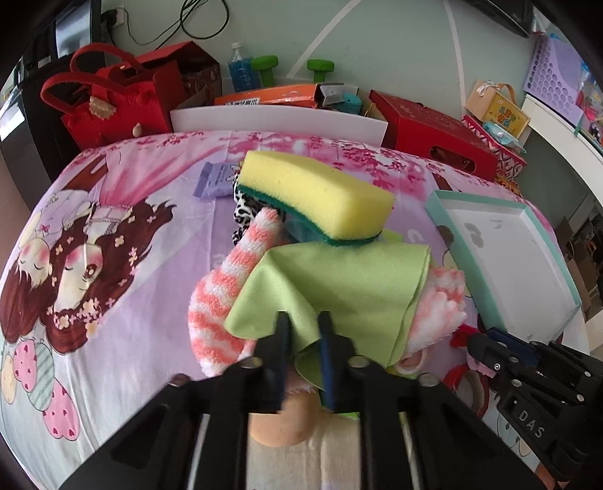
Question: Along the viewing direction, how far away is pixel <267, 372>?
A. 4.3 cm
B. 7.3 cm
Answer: B

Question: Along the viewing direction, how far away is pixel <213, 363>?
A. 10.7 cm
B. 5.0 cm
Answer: A

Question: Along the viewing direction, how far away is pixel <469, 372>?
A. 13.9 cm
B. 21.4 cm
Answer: A

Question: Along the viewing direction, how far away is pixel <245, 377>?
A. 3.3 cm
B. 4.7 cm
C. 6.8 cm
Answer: C

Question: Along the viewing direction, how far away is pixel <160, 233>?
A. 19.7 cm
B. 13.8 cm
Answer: A

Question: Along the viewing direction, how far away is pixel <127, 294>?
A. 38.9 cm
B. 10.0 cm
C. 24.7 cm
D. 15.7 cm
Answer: D

